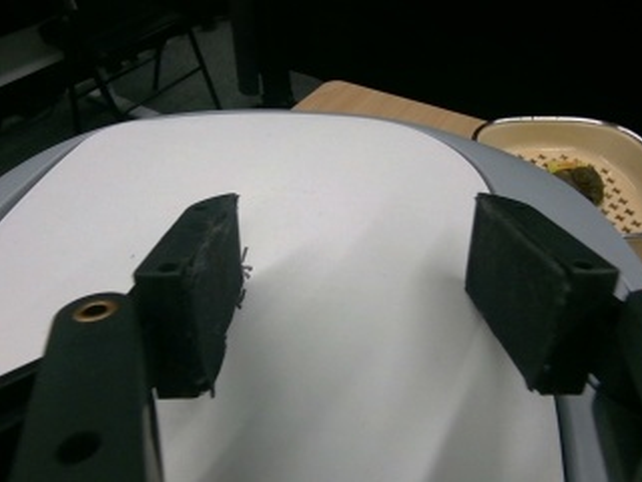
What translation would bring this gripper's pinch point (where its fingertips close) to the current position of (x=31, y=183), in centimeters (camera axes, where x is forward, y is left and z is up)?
(2.7, 10.3, 2.0)

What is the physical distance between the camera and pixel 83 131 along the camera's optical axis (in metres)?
1.823

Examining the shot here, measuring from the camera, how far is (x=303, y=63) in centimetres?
145.0

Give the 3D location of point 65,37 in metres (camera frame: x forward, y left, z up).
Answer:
(1.547, 0.906, 0.723)

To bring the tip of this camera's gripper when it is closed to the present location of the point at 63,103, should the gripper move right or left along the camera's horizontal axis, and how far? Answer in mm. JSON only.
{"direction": "left", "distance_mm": 1198}

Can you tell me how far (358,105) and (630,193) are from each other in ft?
1.328

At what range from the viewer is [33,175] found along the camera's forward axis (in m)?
0.140

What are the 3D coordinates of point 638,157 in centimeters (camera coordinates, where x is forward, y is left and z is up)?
(33.7, -25.1, 6.6)

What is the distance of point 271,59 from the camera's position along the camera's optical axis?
155.2cm

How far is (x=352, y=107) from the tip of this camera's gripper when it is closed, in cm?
57.5

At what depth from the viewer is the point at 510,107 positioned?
99.8 centimetres

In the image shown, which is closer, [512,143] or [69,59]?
[512,143]

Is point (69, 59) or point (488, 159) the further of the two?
point (69, 59)

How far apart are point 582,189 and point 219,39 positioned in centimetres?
238.4

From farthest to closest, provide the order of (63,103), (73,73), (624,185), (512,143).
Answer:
1. (63,103)
2. (73,73)
3. (512,143)
4. (624,185)

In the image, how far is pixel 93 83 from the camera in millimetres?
1977

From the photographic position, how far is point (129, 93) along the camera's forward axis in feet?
6.607

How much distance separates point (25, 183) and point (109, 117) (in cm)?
197.8

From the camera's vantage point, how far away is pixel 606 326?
71mm

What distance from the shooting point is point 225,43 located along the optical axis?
7.585ft

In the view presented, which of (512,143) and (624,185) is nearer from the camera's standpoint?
(624,185)

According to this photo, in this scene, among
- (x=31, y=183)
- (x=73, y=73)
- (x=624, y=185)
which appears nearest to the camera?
(x=31, y=183)

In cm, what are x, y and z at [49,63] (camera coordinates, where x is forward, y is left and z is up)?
(175.6, 109.3, 71.5)

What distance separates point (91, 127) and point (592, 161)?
1933 mm

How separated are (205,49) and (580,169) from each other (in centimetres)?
230.2

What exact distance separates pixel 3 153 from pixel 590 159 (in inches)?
81.29
